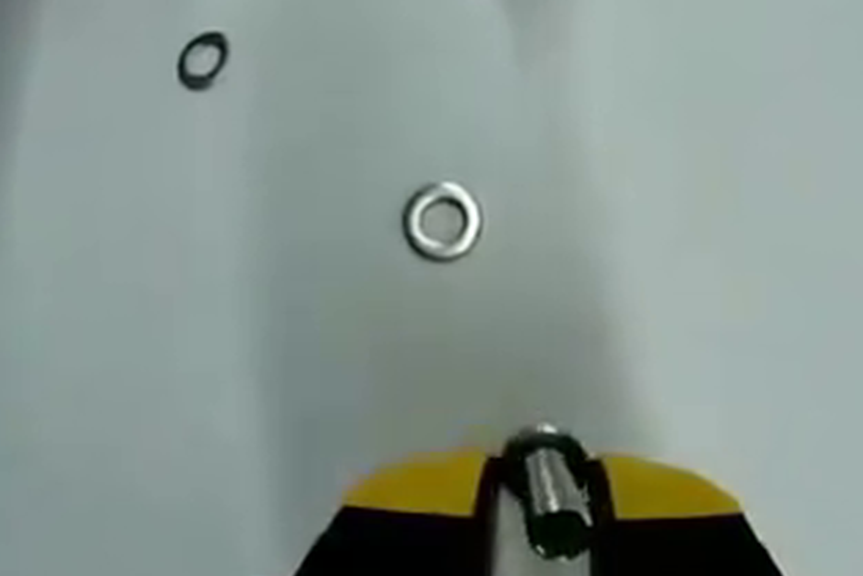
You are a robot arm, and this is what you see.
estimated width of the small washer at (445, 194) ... 1.9 cm.
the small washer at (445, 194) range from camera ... 14.5 cm.
